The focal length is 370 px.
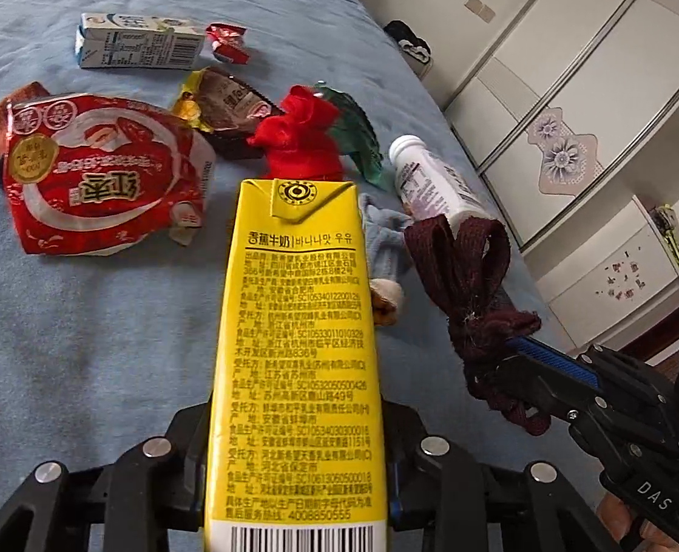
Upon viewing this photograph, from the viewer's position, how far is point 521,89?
5.328 feet

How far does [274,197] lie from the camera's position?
4.38 inches

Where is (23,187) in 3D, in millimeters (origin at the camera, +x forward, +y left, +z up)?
(116, 135, 40)

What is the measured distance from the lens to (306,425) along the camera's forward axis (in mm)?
77

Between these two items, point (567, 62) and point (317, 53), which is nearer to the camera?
point (317, 53)

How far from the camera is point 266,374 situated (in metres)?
0.083

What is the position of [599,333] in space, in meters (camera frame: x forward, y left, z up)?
(1.390, -1.201, -0.248)

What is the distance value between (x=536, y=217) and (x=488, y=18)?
124.9cm

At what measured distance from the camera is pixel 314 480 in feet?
0.229

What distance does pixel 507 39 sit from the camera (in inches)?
67.89

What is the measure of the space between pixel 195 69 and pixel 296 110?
7.07 inches

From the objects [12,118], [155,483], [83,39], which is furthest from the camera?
[83,39]

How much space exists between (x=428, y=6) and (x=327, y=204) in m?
2.184

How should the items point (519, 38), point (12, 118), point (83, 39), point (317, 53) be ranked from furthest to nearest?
point (519, 38) > point (317, 53) > point (83, 39) > point (12, 118)

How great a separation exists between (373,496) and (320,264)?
6.0cm

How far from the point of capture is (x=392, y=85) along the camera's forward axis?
0.596m

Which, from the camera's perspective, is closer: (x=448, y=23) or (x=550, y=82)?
(x=550, y=82)

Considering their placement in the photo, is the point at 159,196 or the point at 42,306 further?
the point at 159,196

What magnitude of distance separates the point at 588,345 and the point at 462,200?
1645mm

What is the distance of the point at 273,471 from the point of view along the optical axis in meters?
0.070

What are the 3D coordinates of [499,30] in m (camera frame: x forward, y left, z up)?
(1.740, -1.008, 1.458)

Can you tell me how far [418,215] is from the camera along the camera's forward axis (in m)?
0.314

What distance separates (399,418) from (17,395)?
0.464ft
